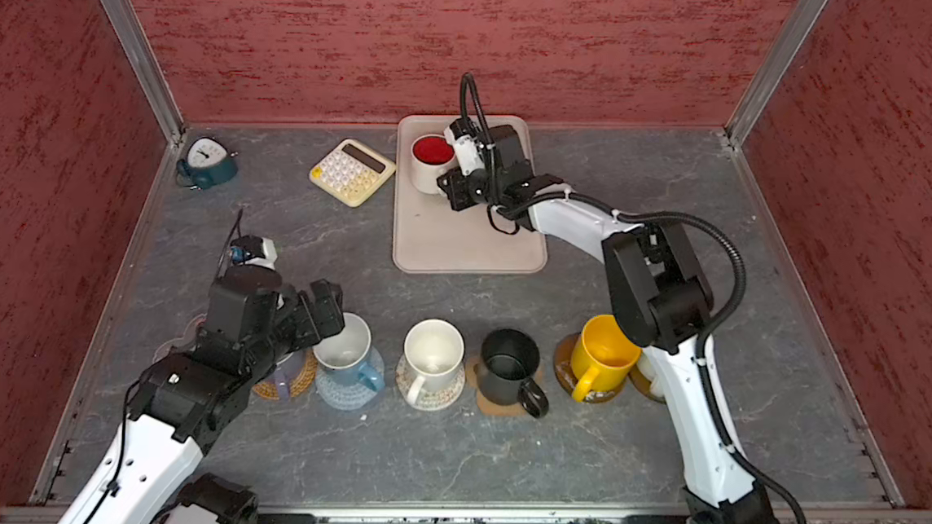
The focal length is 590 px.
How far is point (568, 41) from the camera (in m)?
1.092
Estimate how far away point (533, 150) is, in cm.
118.7
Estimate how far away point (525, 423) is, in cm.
86.0
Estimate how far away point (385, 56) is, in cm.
112.2
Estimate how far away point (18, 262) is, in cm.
80.5
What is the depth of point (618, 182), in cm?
116.8
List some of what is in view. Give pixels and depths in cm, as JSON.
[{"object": "dark brown glossy coaster", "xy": [562, 360], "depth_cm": 91.5}, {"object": "paw shaped cork coaster", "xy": [488, 410], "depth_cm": 86.5}, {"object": "multicolour woven coaster", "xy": [431, 398], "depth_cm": 87.5}, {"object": "grey knitted coaster", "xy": [357, 396], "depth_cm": 88.3}, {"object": "black mug", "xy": [508, 358], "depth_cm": 90.1}, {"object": "teal kitchen timer", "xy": [208, 165], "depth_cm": 112.1}]
